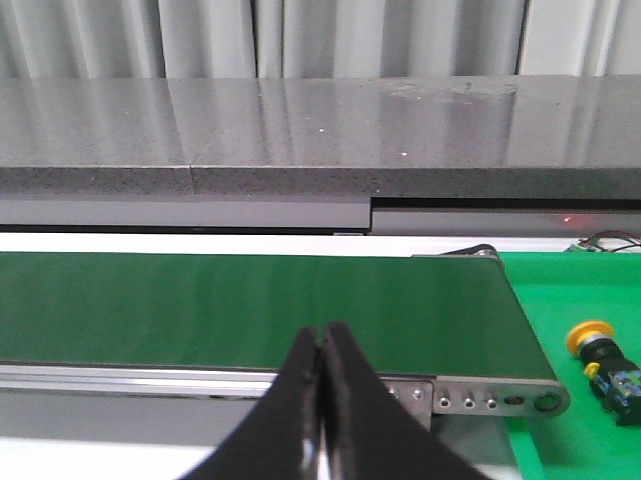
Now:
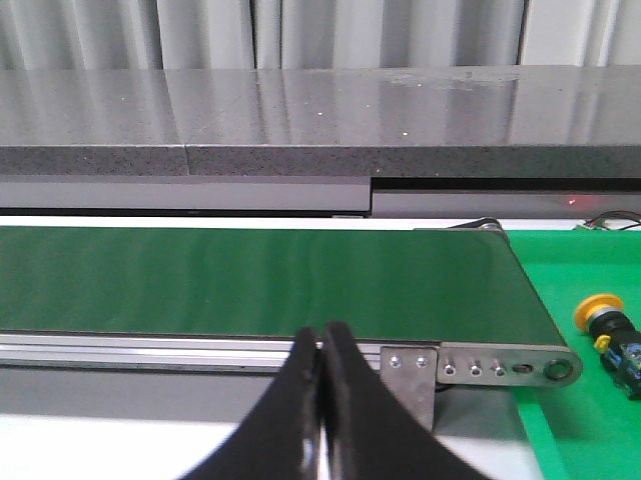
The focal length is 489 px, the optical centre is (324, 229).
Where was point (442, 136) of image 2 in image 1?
[440, 156]
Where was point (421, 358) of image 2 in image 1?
[417, 390]
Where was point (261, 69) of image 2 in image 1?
[263, 78]
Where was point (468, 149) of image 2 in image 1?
[465, 170]
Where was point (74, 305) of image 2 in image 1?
[86, 335]
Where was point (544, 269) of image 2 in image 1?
[538, 290]
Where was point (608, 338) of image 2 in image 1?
[597, 365]
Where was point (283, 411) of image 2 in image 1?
on the gripper
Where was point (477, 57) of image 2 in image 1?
[476, 66]
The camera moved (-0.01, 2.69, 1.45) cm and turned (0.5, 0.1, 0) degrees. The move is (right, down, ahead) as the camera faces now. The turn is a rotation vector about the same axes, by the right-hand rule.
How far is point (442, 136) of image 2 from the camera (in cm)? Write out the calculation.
Match in image 1: (440, 156)
Lens distortion: small
With the camera's turn undone = (440, 156) rotated by (-0.5, -0.1, 0) degrees = (439, 160)
Disparity in y = 160 - 136 = 24 px
Pixels from centre = 160 - 229 = -69 px
Depth = (focal length * move down - pixels from centre * move ahead) / disparity = (489 * 2.69 - (-69) * 1.45) / 24 = (1315.41 - (-100.05)) / 24 = 1415.46 / 24 = 59.0 cm
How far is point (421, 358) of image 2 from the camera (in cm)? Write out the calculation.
Match in image 1: (417, 390)
Lens distortion: small
With the camera's turn undone = (417, 390) rotated by (-0.5, -0.1, 0) degrees = (416, 395)
Disparity in y = 395 - 358 = 37 px
Pixels from centre = 395 - 229 = 166 px
Depth = (focal length * move down - pixels from centre * move ahead) / disparity = (489 * 2.69 - 166 * 1.45) / 37 = (1315.41 - 240.7) / 37 = 1074.71 / 37 = 29.0 cm
